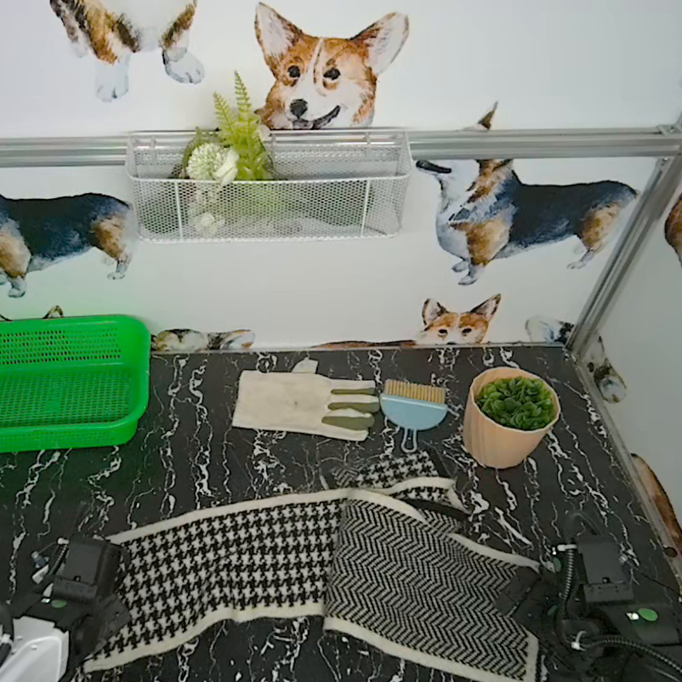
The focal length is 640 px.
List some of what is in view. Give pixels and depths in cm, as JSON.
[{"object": "artificial fern and white flowers", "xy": [232, 155], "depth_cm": 83.3}]
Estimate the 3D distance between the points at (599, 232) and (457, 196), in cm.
27.3
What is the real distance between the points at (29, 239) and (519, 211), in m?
0.828
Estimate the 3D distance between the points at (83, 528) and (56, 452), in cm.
16.2
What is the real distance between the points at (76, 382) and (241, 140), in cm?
56.4
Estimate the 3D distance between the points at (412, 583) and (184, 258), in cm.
66.0
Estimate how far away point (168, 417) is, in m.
1.142
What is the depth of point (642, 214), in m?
1.042
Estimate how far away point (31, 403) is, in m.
1.163
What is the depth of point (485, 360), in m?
1.235
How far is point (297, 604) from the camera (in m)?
0.905
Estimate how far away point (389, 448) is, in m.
1.098
